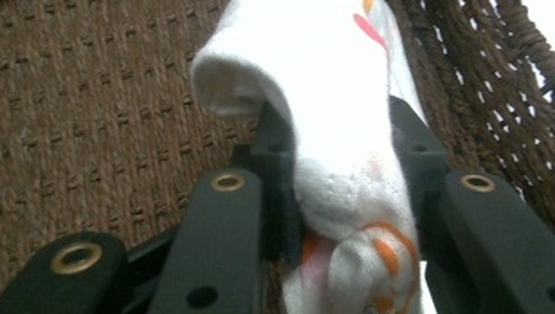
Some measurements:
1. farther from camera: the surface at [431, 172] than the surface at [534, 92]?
no
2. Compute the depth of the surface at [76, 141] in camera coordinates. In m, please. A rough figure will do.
approx. 0.20 m
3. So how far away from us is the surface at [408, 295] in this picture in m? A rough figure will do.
approx. 0.08 m
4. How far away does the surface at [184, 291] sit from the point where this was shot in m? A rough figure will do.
approx. 0.05 m
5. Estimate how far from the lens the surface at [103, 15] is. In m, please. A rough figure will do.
approx. 0.22 m
